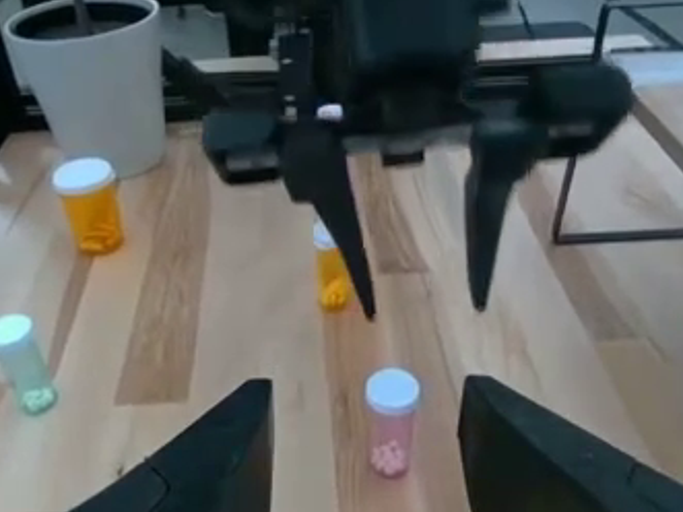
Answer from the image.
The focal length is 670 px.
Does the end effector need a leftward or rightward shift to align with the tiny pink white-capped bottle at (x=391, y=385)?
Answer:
Right
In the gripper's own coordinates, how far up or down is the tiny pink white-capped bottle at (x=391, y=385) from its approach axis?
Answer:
Down by 0.105 m
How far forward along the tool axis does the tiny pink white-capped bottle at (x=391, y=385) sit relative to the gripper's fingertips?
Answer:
Around 0.202 m
